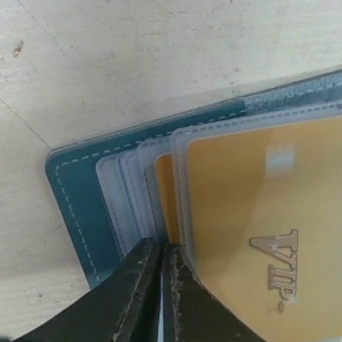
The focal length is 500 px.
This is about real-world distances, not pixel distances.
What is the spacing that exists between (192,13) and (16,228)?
0.256ft

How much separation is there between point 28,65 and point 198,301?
0.07 metres

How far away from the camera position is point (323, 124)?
5.39 inches

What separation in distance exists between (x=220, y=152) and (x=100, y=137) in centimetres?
3.3

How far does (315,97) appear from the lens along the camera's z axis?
5.64 inches

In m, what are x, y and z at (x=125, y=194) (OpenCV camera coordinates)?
(-0.013, 0.007, 0.142)

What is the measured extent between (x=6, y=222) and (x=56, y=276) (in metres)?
0.03

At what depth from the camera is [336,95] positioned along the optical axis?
0.14 m

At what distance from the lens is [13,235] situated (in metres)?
0.15

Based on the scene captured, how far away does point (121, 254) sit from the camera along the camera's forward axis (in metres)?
0.15

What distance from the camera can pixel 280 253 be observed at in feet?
0.51

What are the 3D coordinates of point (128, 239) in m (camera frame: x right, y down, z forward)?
(-0.012, 0.021, 0.149)

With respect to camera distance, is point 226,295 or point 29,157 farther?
point 226,295

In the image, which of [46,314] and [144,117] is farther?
[46,314]

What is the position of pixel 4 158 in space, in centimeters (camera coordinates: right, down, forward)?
(-4.5, -0.3, 13.6)

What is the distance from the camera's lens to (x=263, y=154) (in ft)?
0.45

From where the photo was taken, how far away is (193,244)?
14.7 cm

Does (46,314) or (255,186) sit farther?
(46,314)

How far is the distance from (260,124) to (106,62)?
0.04 meters

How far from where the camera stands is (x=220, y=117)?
0.463ft

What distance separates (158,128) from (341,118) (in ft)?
0.17
